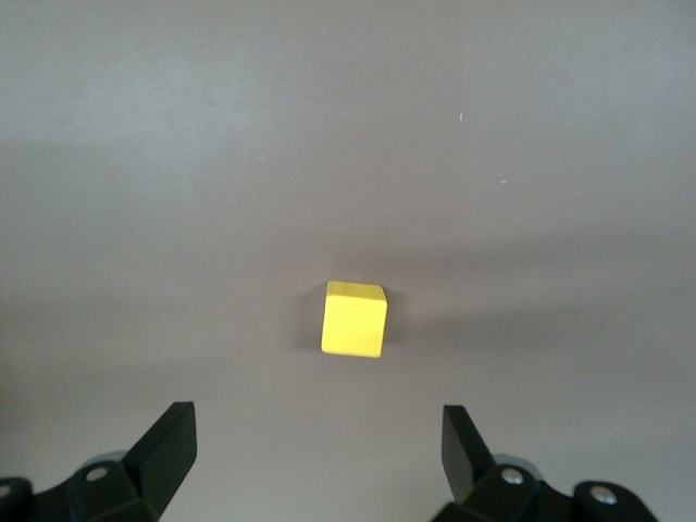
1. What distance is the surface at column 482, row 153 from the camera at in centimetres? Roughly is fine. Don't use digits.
thirty-six centimetres
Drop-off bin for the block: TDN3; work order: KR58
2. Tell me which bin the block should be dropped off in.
The block should go in bin TDN3.
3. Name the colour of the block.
Yellow
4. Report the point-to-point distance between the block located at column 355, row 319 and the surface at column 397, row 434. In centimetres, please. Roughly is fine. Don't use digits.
sixteen centimetres
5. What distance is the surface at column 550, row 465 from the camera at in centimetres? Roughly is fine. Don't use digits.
forty-three centimetres
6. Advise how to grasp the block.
Grip two opposite sides
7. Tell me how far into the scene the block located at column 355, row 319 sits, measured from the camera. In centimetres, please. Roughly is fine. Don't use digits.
thirty-four centimetres
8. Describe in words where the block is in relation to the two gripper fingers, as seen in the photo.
The block is ahead of the two gripper fingers, in the gap between them.
